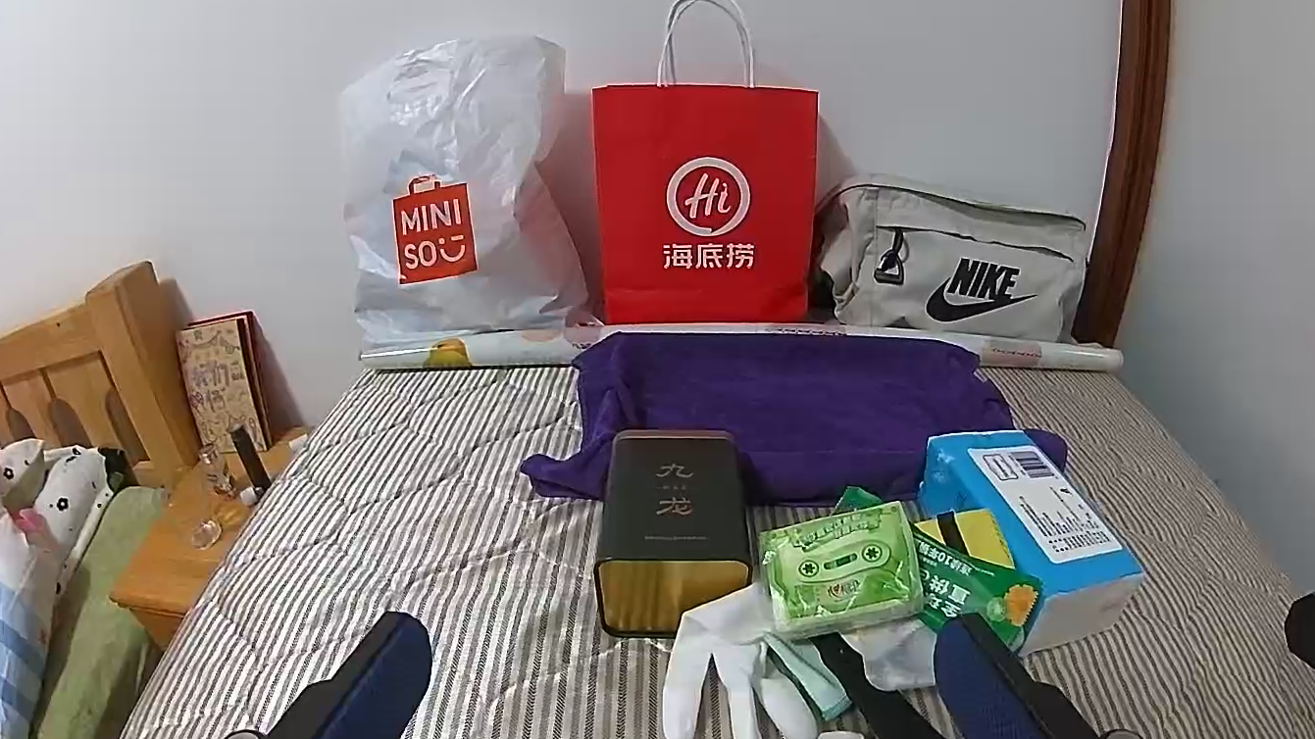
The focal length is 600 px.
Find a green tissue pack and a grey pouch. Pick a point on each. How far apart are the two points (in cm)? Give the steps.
Green tissue pack: at (843, 571), depth ≈ 27.4 cm
Grey pouch: at (909, 253), depth ≈ 60.0 cm
Difference across the image ≈ 31.7 cm
Depth difference = 60.0 - 27.4 = 32.6 cm
Distance = √(difference across the image² + depth difference²) = √(31.7² + 32.6²) = 45.5 cm
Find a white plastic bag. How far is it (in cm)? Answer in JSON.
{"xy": [462, 244], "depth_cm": 52.6}
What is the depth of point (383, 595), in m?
0.341
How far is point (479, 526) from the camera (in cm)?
40.0
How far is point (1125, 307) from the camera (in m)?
0.712
